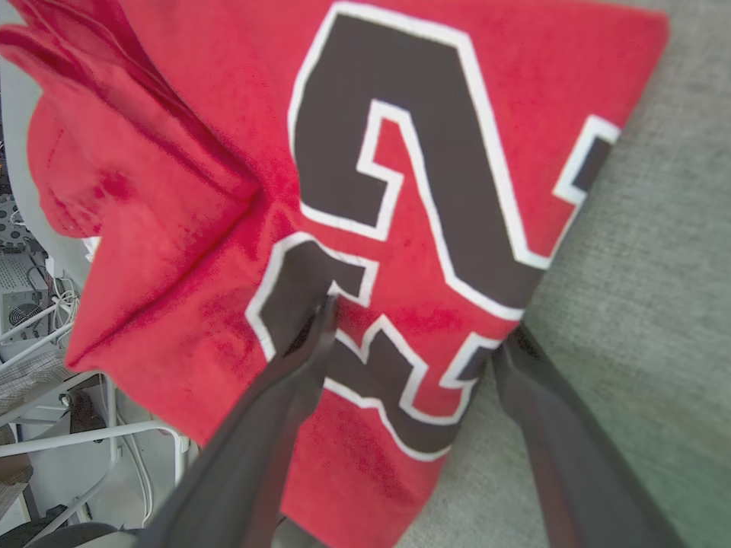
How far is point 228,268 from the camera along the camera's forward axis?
0.113 meters

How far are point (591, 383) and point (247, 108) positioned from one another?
0.356 ft

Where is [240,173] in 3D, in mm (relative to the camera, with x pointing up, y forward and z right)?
(28, 106, -35)

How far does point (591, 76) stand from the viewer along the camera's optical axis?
6.1 centimetres

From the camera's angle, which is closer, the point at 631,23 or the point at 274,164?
the point at 631,23

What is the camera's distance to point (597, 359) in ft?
0.249

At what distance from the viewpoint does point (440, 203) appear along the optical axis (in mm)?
75

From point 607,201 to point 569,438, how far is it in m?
0.045

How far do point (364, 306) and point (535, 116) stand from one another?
5.5cm

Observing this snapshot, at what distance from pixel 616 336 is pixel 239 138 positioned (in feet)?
0.340

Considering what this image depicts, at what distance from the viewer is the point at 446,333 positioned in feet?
0.266

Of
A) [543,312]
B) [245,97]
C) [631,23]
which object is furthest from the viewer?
[245,97]

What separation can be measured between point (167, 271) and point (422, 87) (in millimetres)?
85

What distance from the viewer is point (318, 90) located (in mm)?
80

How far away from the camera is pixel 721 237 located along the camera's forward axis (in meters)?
0.059

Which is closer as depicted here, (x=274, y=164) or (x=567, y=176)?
(x=567, y=176)

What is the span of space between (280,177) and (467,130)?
5.4 cm

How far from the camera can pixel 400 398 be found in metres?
0.094

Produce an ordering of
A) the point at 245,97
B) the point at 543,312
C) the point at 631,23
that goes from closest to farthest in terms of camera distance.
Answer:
the point at 631,23 < the point at 543,312 < the point at 245,97

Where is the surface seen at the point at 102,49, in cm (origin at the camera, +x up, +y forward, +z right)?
(6.5, 11.1, -7.6)

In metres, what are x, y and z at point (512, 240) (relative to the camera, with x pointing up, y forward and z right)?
(0.006, 0.069, 0.028)

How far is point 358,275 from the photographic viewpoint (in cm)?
9.1
